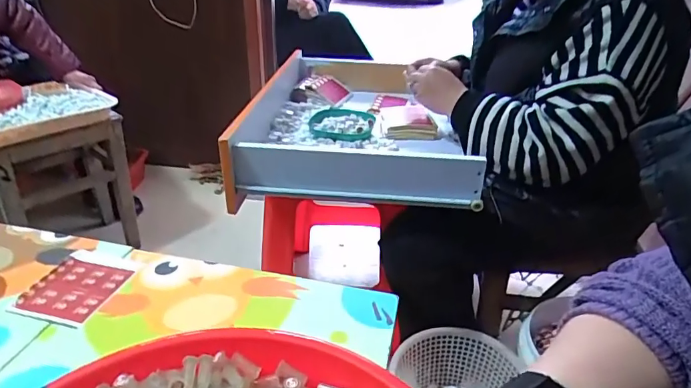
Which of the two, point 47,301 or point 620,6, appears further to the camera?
point 620,6

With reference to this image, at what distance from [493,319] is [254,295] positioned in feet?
2.320

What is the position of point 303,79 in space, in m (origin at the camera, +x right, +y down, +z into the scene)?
(-0.106, -0.292, 1.170)

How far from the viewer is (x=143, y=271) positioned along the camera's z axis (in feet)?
1.563

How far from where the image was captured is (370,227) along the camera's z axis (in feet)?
4.317

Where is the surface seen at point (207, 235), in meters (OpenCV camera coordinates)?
(-0.407, 0.123, 1.349)

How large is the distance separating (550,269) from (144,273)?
0.740 metres

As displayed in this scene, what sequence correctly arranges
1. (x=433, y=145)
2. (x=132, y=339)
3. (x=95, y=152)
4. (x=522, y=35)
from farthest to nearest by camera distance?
(x=95, y=152) → (x=433, y=145) → (x=522, y=35) → (x=132, y=339)

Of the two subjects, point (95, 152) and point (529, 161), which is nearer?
point (529, 161)

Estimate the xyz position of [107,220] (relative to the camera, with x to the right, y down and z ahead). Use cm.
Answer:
(-80.6, 8.9, 155.6)

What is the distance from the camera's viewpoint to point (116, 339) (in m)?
0.403

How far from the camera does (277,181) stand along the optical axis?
29.08 inches

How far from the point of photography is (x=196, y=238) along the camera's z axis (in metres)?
1.355

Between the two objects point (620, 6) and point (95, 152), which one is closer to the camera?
point (620, 6)

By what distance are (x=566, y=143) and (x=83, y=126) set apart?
3.656 feet

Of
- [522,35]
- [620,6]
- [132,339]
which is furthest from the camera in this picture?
[522,35]

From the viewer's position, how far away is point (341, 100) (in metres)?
1.088

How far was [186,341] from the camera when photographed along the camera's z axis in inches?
13.67

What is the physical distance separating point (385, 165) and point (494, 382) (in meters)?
0.449

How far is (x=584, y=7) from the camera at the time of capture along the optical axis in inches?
25.16

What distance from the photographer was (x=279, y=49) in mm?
1842

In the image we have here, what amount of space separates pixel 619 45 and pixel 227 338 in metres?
0.630

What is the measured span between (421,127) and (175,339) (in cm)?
68.8
